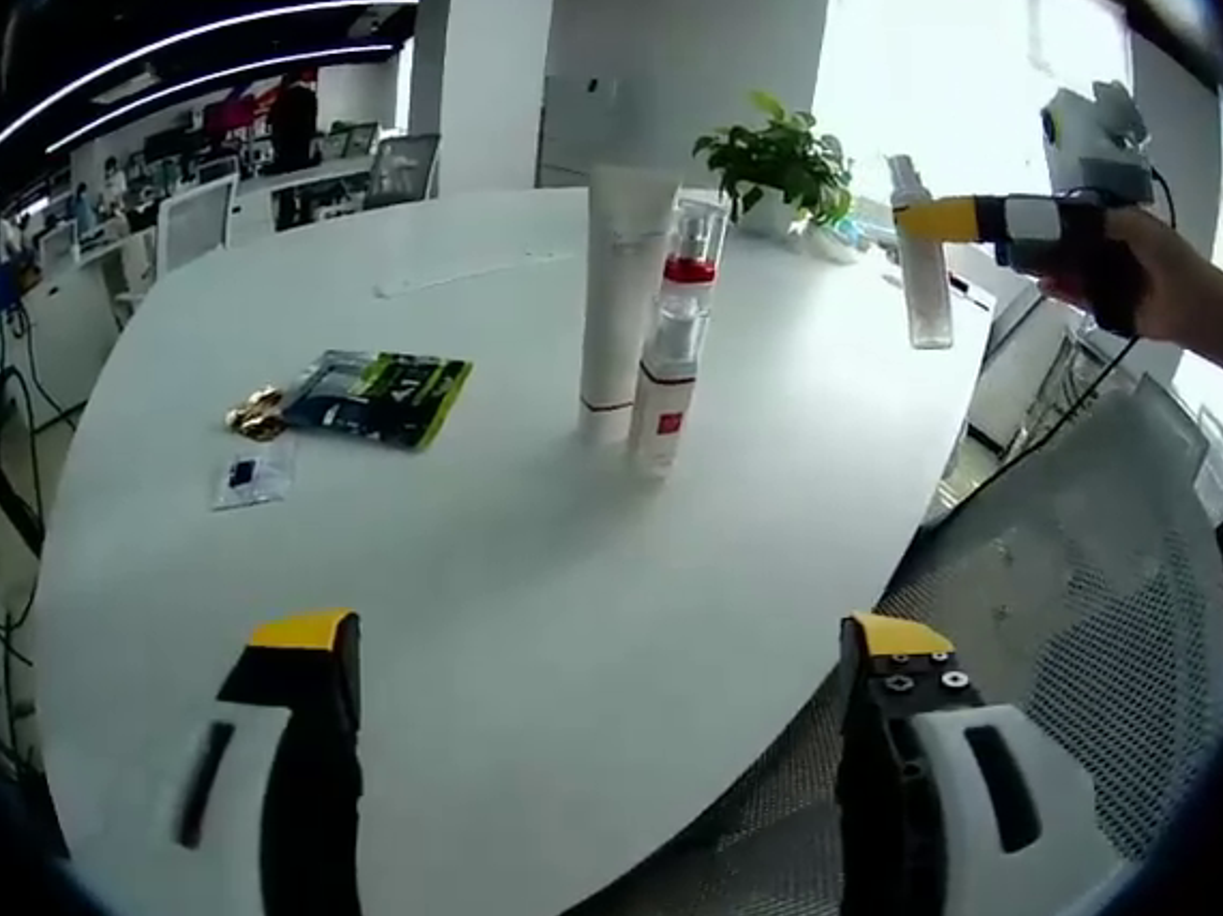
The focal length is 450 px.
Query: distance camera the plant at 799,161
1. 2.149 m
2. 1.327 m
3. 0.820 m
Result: 3
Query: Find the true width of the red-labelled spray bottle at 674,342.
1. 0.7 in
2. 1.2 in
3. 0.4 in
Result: 2
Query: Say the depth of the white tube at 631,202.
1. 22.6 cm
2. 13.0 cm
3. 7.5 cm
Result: 1
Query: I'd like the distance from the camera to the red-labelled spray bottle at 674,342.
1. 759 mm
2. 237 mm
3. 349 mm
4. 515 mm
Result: 2
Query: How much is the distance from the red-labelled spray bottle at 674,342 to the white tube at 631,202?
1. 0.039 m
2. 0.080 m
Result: 2
